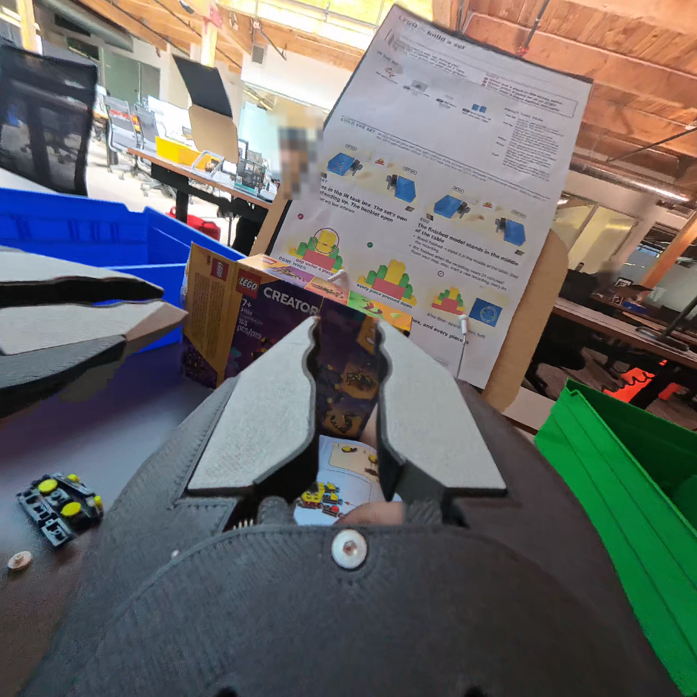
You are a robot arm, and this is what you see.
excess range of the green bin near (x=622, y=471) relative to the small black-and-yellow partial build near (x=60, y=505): 9.0 cm
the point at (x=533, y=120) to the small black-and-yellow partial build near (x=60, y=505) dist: 58.4 cm
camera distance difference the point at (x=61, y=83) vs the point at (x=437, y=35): 59.7 cm
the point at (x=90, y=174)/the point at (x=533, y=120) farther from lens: The point at (x=90, y=174)
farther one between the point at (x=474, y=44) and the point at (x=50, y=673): The point at (x=474, y=44)
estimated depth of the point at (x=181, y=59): 148.6 cm
